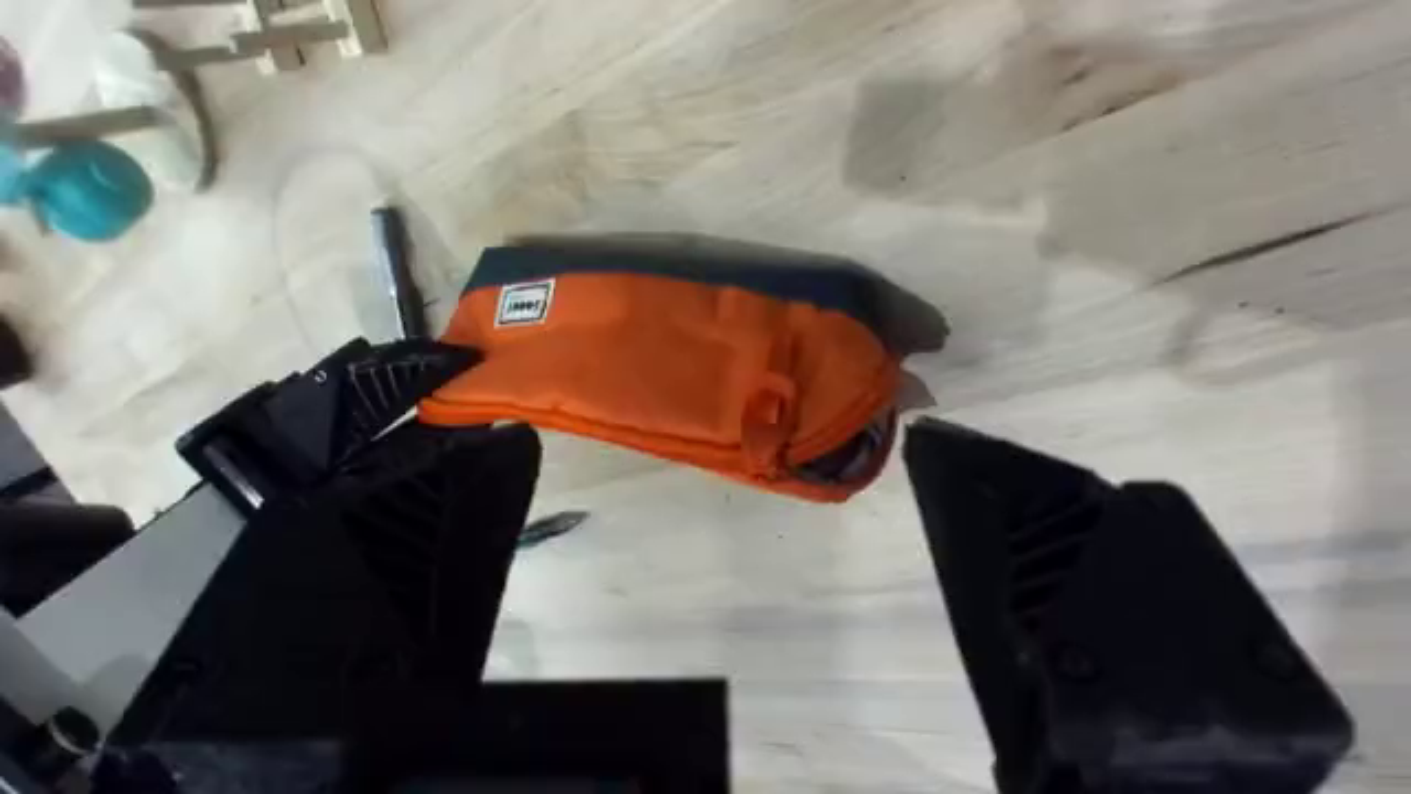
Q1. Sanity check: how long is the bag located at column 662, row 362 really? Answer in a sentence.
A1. Based on the photo, the length of the bag located at column 662, row 362 is estimated at 22.8cm.

